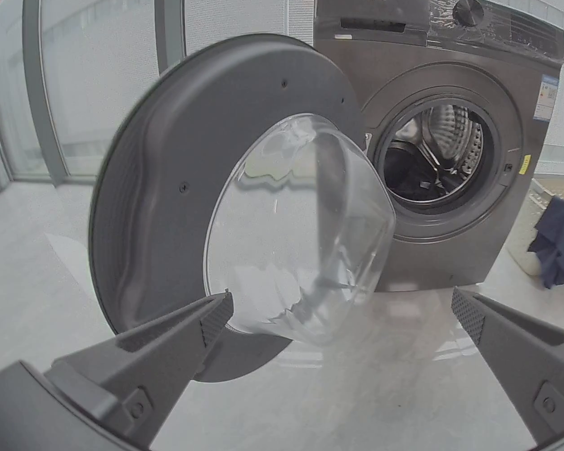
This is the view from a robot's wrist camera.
**How far does the camera sit from point (x=407, y=30)? (in mm) Leave out the unit.**
274

**Which is nearer to the camera, would you say: point (x=498, y=141) or point (x=443, y=21)?**
point (x=443, y=21)

**Estimate the distance from the camera to point (x=495, y=124). (in mm) Leave out the unit.**
335

**Point (x=245, y=39) or point (x=422, y=298): which one is nearer the camera?**
point (x=245, y=39)

**i need the depth for point (x=362, y=94)
(in mm) Leave out the unit.**
373

**In the actual world, point (x=495, y=124) is how far from point (x=245, y=39)? (in mm) Leave out the unit.**
529

